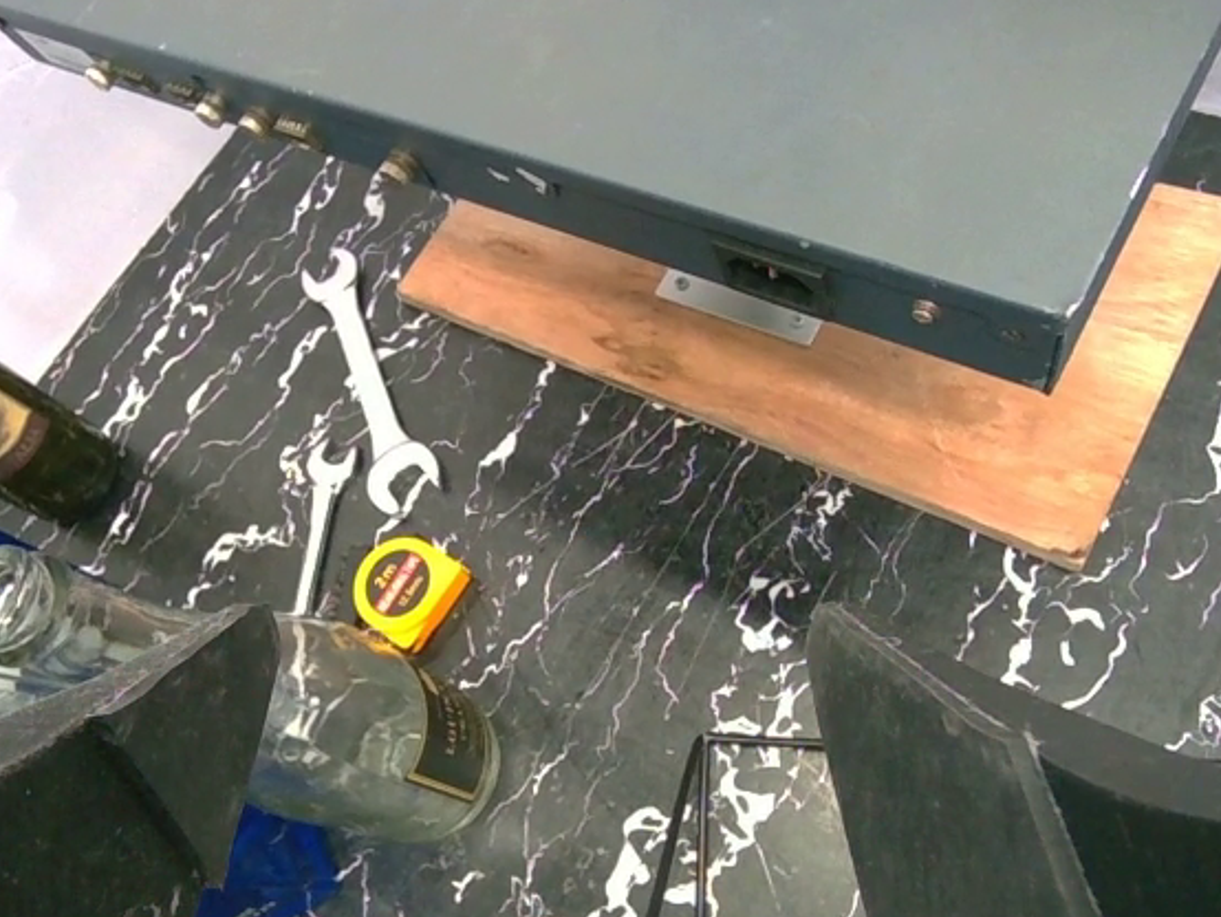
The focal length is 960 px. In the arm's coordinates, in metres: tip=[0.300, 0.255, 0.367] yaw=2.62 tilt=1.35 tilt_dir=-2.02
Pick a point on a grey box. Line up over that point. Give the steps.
Grey box: pixel (851, 133)
Spot straight below the gripper: (753, 855)
Gap right in the picture ≈ 0.069 m
Gap up in the picture ≈ 0.126 m
Picture right, in the arm's axes = (cos(yaw), sin(yaw)) = (cos(2.62), sin(2.62)) = (-0.867, 0.498)
Picture up, in the arm's axes = (-sin(yaw), cos(yaw)) = (-0.498, -0.867)
Move = gap right * picture right + gap up * picture up = 0.069 * (-0.867, 0.498) + 0.126 * (-0.498, -0.867) = (-0.123, -0.075) m
Goal = tip + move = (0.300, 0.255) + (-0.123, -0.075) = (0.177, 0.180) m
Length of the move = sqrt((-0.123)^2 + (-0.075)^2) = 0.144 m
Already lined up (within 0.02 m)? 0.144 >= 0.02, so no
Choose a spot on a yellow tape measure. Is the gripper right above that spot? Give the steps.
Yellow tape measure: pixel (411, 580)
Spot straight below the gripper: (753, 855)
Gap right in the picture ≈ -0.173 m
Gap up in the picture ≈ 0.150 m
Picture right, in the arm's axes = (cos(yaw), sin(yaw)) = (cos(2.62), sin(2.62)) = (-0.867, 0.498)
Picture up, in the arm's axes = (-sin(yaw), cos(yaw)) = (-0.498, -0.867)
Move = gap right * picture right + gap up * picture up = -0.173 * (-0.867, 0.498) + 0.150 * (-0.498, -0.867) = (0.075, -0.216) m
Goal = tip + move = (0.300, 0.255) + (0.075, -0.216) = (0.375, 0.039) m
Length of the move = sqrt(0.075^2 + (-0.216)^2) = 0.229 m
Lined up (within 0.02 m)? 0.229 >= 0.02, so no
